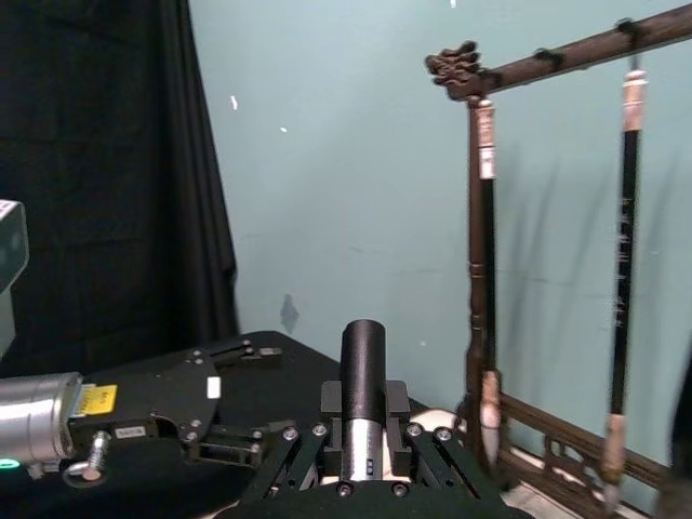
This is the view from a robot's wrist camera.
From the marker seen at (364,369), how far is the spot at pixel (470,17)?
39.2 centimeters
Figure out whether the marker seen at (364,369) or the spot at pixel (362,241) is nearer the camera.
the marker seen at (364,369)
What's the depth of the spot at pixel (489,87) in this frame?
28.3 centimeters
So how far is the spot at pixel (489,87) from the spot at pixel (274,330)?
67.8 centimeters
Order the spot at pixel (240,351) and the spot at pixel (274,330) by distance to the camera: which is closest?
the spot at pixel (240,351)
what is distance of the spot at pixel (335,353) to the camera
69.1 centimeters
